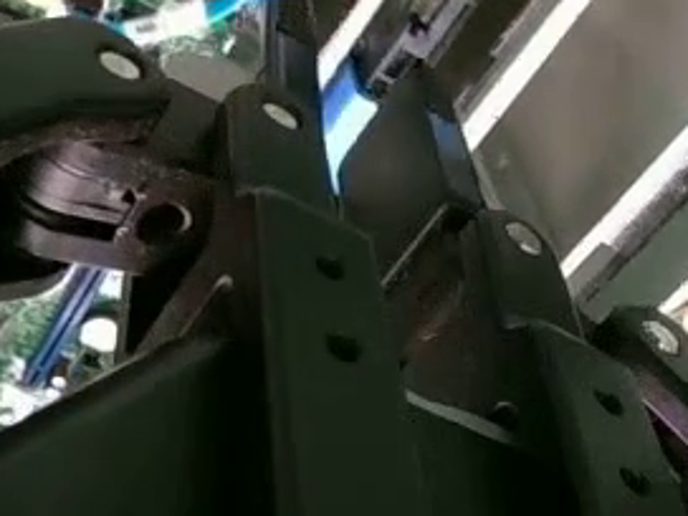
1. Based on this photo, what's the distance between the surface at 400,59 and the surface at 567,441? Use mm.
149 millimeters.
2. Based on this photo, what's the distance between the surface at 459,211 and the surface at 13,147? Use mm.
60 millimeters.
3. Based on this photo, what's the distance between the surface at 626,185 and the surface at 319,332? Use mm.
213 millimeters.
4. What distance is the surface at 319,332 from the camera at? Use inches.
3.4 inches.
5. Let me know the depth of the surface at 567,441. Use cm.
9.1 centimeters.
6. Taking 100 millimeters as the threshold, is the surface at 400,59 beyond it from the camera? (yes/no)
Yes.
